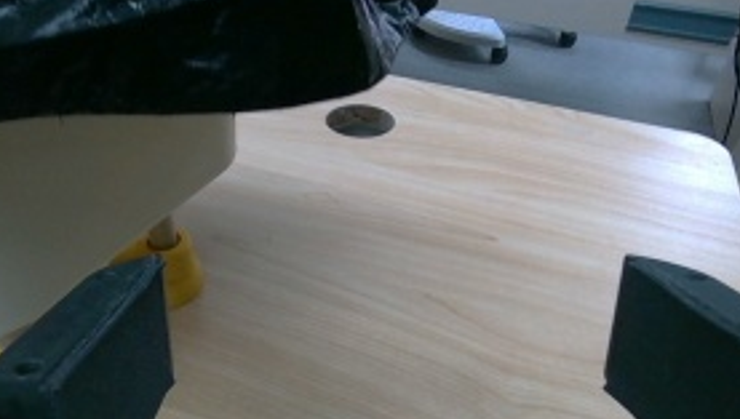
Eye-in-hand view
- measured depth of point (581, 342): 10.4 inches
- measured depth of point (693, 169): 15.5 inches
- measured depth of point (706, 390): 3.0 inches
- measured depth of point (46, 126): 5.9 inches
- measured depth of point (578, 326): 10.8 inches
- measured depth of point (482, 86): 72.7 inches
